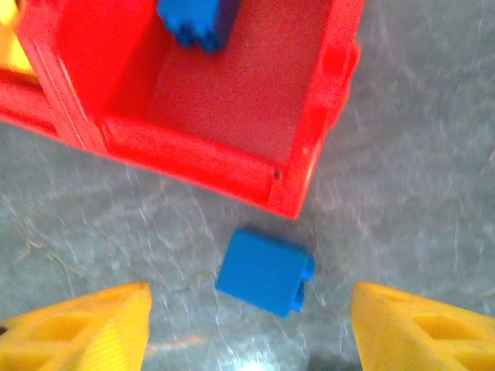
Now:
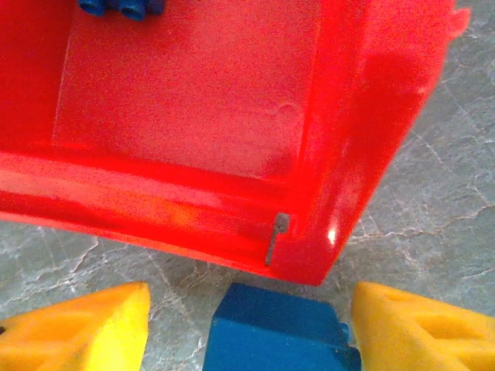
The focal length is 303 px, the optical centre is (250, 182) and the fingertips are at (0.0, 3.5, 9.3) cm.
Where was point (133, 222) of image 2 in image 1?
[193, 169]
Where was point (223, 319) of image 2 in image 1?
[238, 234]
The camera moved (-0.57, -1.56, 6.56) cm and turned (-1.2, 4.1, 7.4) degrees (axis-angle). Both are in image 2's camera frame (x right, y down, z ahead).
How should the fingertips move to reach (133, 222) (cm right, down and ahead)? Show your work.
Match in image 1: (193, 169)
Lens distortion: small
Corrected for the turn = (193, 169) rotated by (1.2, -4.1, -7.4) degrees = (169, 171)
Parallax in y = 171 − 222 = -51 px
Pixels from centre = 171 − 182 = -11 px
Depth = (focal length × move down − pixels from centre × move ahead) ÷ parallax = (303 × (-1.56) − (-11) × 6.56) ÷ (-51) = (-472.68 − (-72.16)) ÷ (-51) = -400.52 ÷ (-51) = 7.9 cm
Right of the camera = (x − centre x) × depth ÷ focal length = (133 − 250) × 7.9 ÷ 303 = -3.1 cm
Down from the camera = (y − centre y) × depth ÷ focal length = (222 − 182) × 7.9 ÷ 303 = 1.0 cm
From the fingertips = (right, down, depth) − fingertips = (-3.1, 1.0, 7.9) − (0.0, 3.5, 9.3) = (-3.1, -2.5, -1.4) cm
Would closing now pinch that exact spot? no
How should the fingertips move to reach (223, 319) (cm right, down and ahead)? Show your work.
Match in image 1: (238, 234)
Lens distortion: small
Corrected for the turn = (238, 234) rotated by (1.2, -4.1, -7.4) degrees = (223, 230)
Parallax in y = 230 − 319 = -89 px
Pixels from centre = 230 − 182 = 48 px
Depth = (focal length × move down − pixels from centre × move ahead) ÷ parallax = (303 × (-1.56) − 48 × 6.56) ÷ (-89) = (-472.68 − 314.88) ÷ (-89) = -787.56 ÷ (-89) = 8.8 cm
Right of the camera = (x − centre x) × depth ÷ focal length = (223 − 250) × 8.8 ÷ 303 = -0.8 cm
Down from the camera = (y − centre y) × depth ÷ focal length = (319 − 182) × 8.8 ÷ 303 = 4.0 cm
From the fingertips = (right, down, depth) − fingertips = (-0.8, 4.0, 8.8) − (0.0, 3.5, 9.3) = (-0.8, 0.5, -0.5) cm
Would closing now pinch that exact spot? yes
